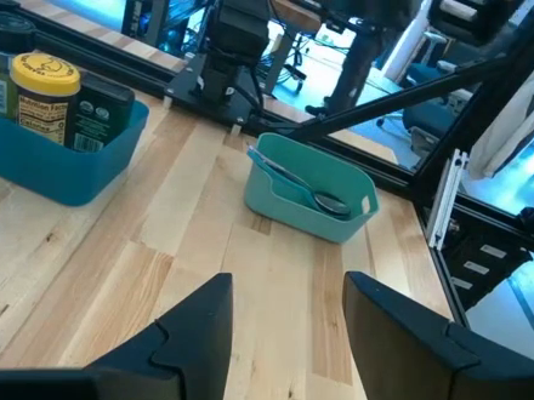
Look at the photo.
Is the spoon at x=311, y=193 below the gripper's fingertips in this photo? no
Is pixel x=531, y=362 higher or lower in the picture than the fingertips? lower
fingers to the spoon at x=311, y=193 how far 38.2 centimetres
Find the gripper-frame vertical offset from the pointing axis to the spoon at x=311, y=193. down 7.6 centimetres
